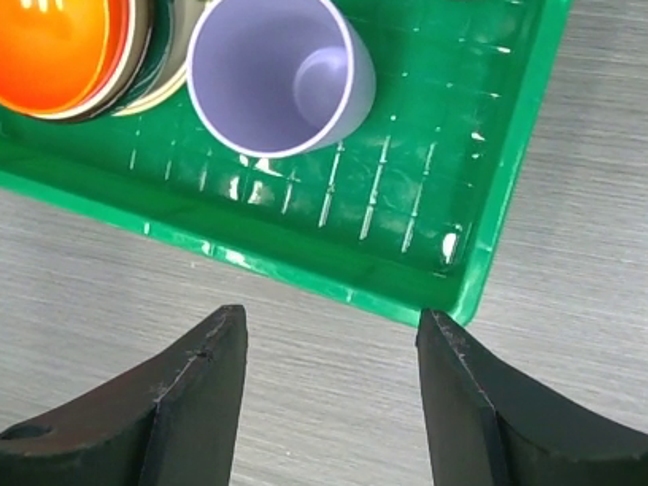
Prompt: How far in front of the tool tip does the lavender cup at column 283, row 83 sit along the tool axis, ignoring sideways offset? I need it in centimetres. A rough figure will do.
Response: about 22cm

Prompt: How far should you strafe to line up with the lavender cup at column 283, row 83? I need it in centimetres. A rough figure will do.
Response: left: 3cm

